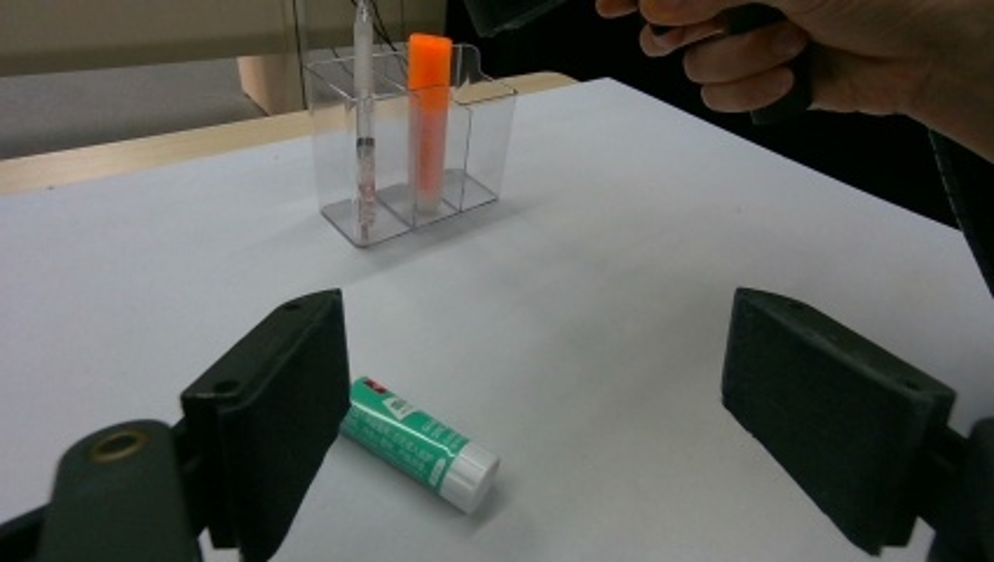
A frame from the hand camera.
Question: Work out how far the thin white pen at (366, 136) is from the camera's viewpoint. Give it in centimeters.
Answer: Around 29cm

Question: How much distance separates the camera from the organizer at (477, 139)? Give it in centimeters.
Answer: Around 34cm

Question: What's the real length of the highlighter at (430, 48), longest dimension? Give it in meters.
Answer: Around 0.11m

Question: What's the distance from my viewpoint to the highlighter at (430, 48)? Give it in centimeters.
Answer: Around 29cm

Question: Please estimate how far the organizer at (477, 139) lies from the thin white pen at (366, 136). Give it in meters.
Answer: Around 0.09m

